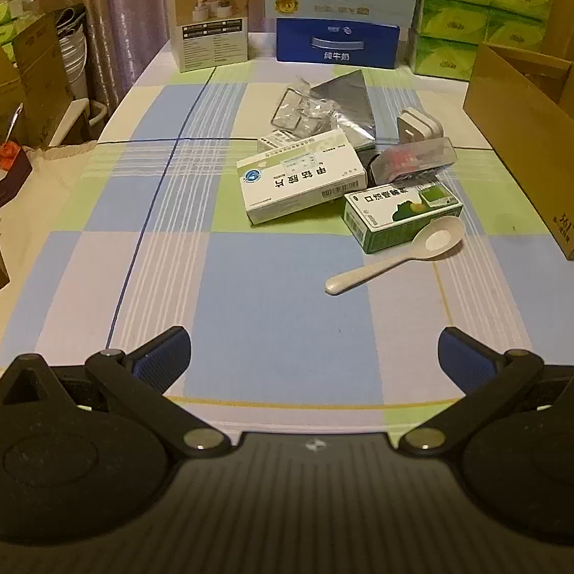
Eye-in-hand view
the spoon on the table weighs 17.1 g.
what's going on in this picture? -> a black gripper is reaching over a table with a checked cloth, where some medicine boxes, a spoon and a few cartons are sitting.
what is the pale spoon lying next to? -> it's next to the small green and white box.
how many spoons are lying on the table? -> just one
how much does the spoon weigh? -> 17.1 g
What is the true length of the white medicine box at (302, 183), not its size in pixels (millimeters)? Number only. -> 120
